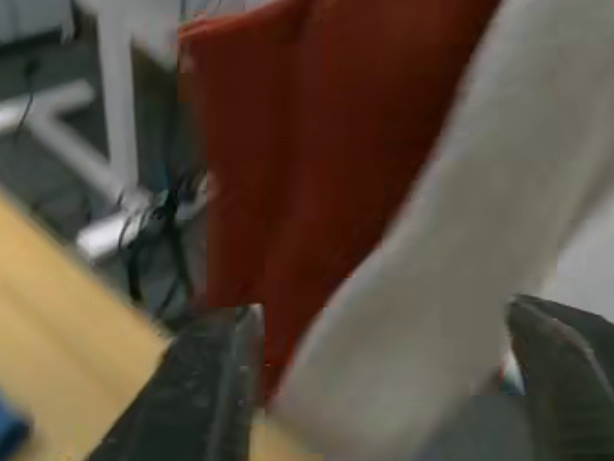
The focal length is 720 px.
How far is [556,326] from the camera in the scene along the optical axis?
84mm

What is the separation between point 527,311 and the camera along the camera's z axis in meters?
0.10

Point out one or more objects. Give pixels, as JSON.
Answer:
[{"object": "hanging grey sock", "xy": [507, 174]}]

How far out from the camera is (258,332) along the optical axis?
0.10 metres

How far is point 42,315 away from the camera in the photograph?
0.34m

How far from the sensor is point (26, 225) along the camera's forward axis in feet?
1.25

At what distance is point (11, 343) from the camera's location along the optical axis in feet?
1.06
